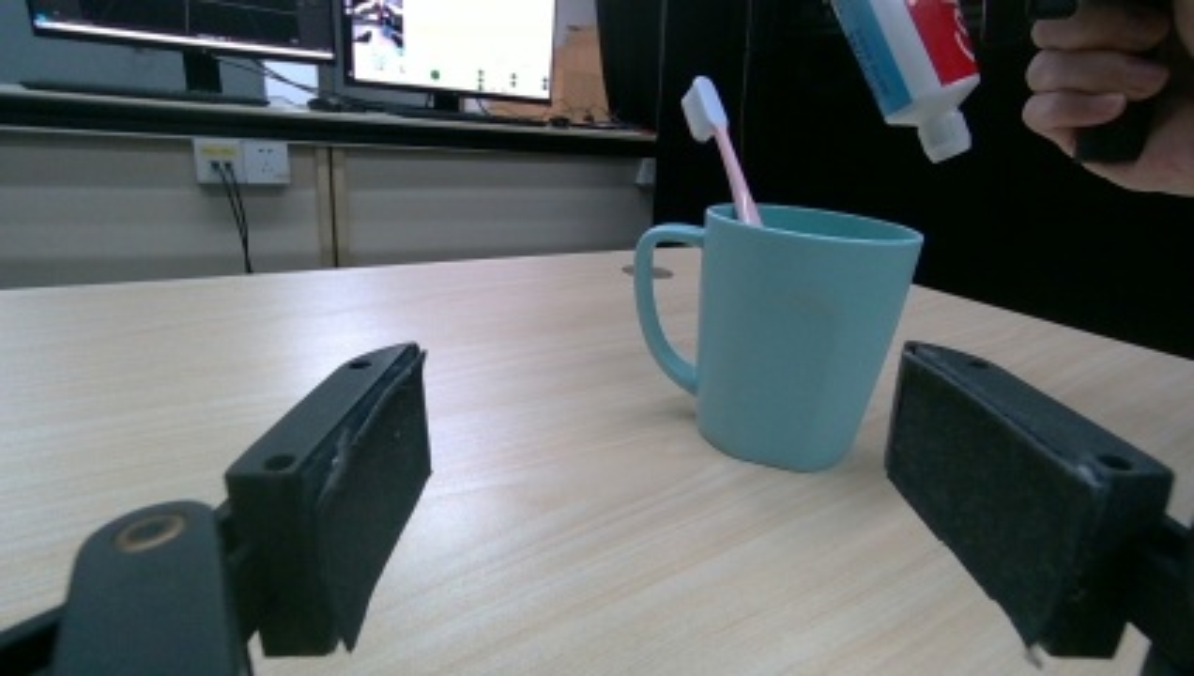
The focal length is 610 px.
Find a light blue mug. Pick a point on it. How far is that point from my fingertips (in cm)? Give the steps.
Where the fingertips would meet: at (649, 379), depth ≈ 11.4 cm
Light blue mug: at (806, 277), depth ≈ 22.3 cm
Ahead = object depth - fingertip depth = 22.3 - 11.4 = 10.9 cm
Right of the fingertips ≈ 6.7 cm
Down from the fingertips ≈ -3.0 cm
Total distance = √(ahead² + right² + down²) = √(10.9² + 6.7² + (-3.0)²) = 13.1 cm
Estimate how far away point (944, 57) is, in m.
0.240
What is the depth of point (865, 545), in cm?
21.6
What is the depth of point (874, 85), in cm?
25.8
